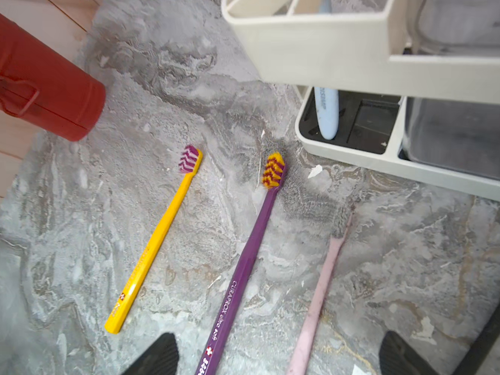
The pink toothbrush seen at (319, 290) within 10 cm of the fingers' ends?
yes
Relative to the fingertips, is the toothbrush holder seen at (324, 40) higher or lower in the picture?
In the picture, the toothbrush holder seen at (324, 40) appears higher than the fingertips.
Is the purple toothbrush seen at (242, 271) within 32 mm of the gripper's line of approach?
no
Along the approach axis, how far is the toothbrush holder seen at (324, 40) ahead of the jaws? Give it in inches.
Roughly 1.8 in ahead of the tips.
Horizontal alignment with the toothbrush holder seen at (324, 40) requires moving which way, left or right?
Pretty sure it's right.
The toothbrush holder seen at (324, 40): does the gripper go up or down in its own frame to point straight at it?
It's up in the gripper's frame.
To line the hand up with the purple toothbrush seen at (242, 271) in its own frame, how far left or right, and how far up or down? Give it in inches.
It's 1.2 in left and 1.6 in down.
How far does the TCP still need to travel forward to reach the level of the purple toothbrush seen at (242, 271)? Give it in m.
Close to 0.089 m.
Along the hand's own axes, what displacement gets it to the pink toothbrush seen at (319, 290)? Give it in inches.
Move 1.0 in right, 1.4 in down and 2.6 in forward.
